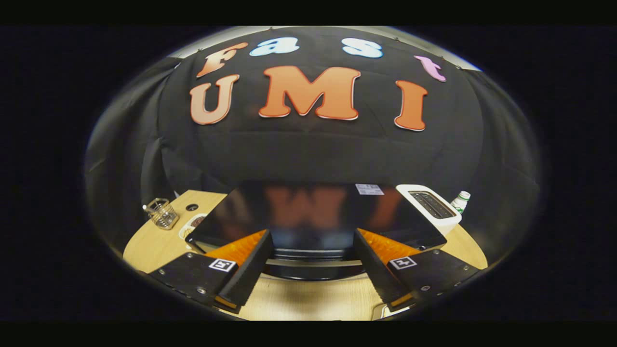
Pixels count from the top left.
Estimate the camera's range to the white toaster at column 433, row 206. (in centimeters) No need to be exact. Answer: About 32 cm.
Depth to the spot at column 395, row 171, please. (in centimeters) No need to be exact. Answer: I'd estimate 59 cm.
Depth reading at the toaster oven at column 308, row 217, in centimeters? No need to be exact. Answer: Somewhere near 22 cm.
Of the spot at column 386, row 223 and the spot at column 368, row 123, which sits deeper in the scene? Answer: the spot at column 368, row 123
